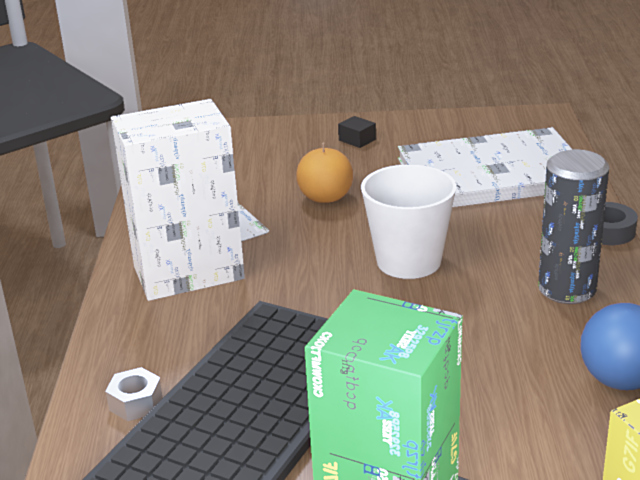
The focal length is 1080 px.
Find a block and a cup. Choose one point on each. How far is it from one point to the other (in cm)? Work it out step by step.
Block: pixel (357, 131), depth ≈ 127.5 cm
Cup: pixel (408, 228), depth ≈ 99.6 cm
Gap in the image plane ≈ 12.3 cm
Depth gap = 127.5 − 99.6 = 27.9 cm
Total distance = √(gap in the image plane² + depth gap²) = √(12.3² + 27.9²) = 30.5 cm
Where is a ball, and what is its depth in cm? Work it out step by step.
Location: (614, 346)
Opposite edges: (610, 305), (610, 386)
Span in pixels = 386 − 305 = 81 px
True span ≈ 6.4 cm
Depth = focal length × true span ÷ span in pixels = 1080 × 6.4 ÷ 81 = 85.3 cm
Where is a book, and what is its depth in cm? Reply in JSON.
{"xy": [490, 163], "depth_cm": 120.1}
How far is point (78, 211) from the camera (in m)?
2.491
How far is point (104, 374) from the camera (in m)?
0.927
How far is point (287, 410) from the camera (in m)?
0.851
